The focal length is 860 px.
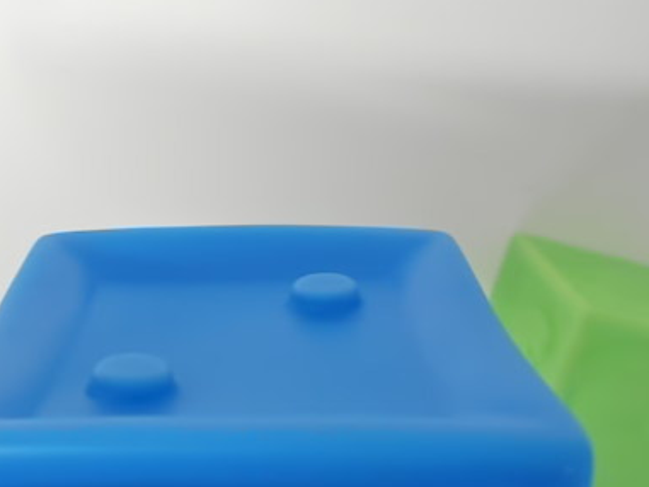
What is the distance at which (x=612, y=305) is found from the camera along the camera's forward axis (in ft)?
0.67

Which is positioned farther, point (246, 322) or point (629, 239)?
point (629, 239)

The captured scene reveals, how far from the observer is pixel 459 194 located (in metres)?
0.24

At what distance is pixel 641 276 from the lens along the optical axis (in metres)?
0.24

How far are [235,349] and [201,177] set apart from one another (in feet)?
0.50

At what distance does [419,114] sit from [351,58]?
24 mm

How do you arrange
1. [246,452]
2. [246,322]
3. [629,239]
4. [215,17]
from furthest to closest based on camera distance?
[629,239] > [215,17] > [246,322] > [246,452]

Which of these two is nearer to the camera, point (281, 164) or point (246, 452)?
point (246, 452)

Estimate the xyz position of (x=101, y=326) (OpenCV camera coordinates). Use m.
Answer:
(-0.024, 0.009, 0.090)

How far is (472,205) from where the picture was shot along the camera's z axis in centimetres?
24.3

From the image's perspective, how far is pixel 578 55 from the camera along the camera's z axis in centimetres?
23.3

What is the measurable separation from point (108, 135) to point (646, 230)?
0.495ft

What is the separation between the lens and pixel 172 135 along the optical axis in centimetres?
23.1

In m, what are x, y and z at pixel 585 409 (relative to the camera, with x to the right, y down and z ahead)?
(0.060, 0.038, 0.206)

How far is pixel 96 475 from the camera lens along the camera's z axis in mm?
69

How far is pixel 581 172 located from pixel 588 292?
4.5cm

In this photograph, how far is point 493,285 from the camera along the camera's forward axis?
0.25m

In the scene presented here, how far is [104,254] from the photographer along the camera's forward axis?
10.3 centimetres

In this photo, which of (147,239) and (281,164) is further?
(281,164)

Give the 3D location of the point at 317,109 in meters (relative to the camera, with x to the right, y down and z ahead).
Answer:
(-0.002, -0.036, 0.232)

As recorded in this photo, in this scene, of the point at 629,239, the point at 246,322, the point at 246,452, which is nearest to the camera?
the point at 246,452

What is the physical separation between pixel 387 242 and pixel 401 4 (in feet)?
0.43
